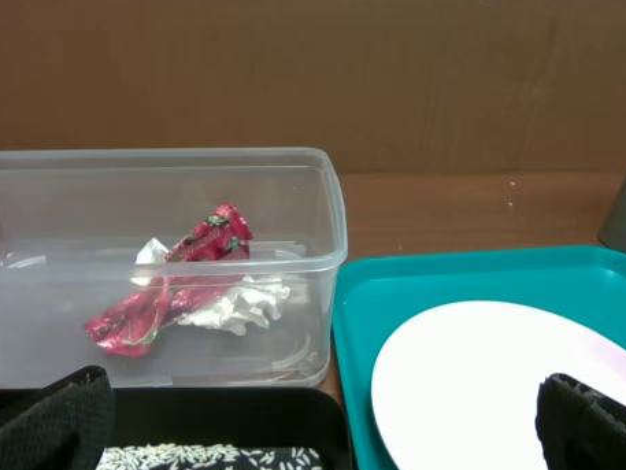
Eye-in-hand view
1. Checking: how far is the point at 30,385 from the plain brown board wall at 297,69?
~435 millimetres
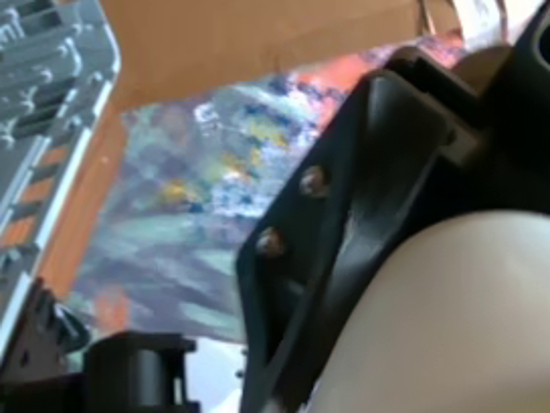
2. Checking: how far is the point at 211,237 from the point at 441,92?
~901 millimetres
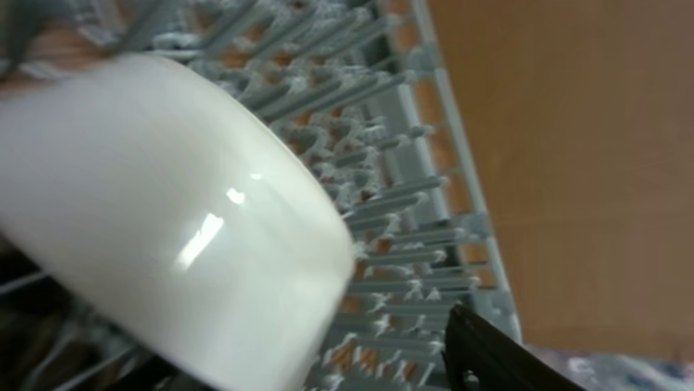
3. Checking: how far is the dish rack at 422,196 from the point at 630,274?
~332 millimetres
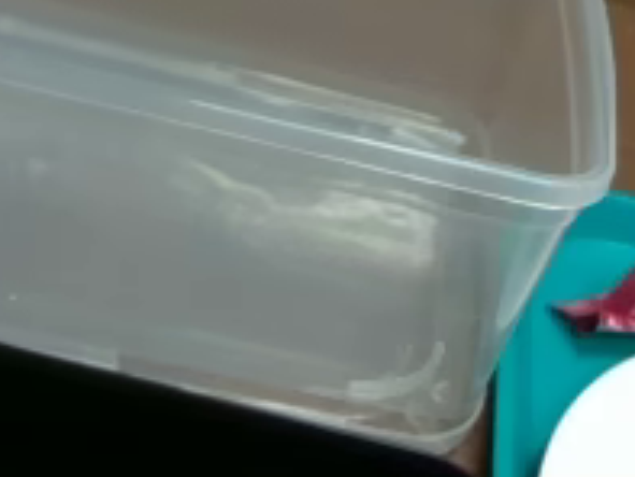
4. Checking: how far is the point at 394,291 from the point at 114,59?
~209 millimetres
